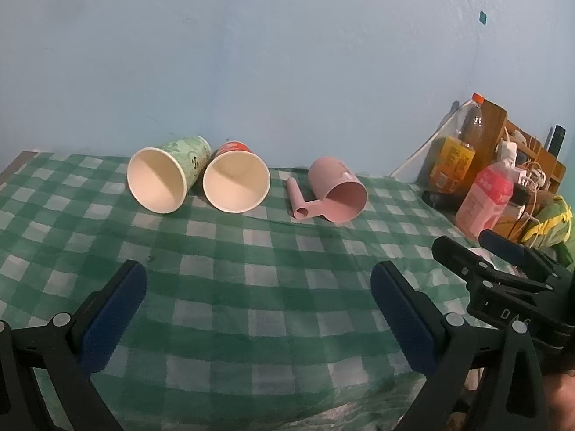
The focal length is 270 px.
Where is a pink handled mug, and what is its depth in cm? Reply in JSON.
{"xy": [323, 177], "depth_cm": 39.9}
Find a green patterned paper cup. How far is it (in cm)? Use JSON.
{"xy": [162, 173], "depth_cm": 36.3}
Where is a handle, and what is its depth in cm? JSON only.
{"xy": [303, 209], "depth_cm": 39.4}
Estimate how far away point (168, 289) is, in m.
0.241
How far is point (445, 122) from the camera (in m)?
0.521
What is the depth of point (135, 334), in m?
0.189
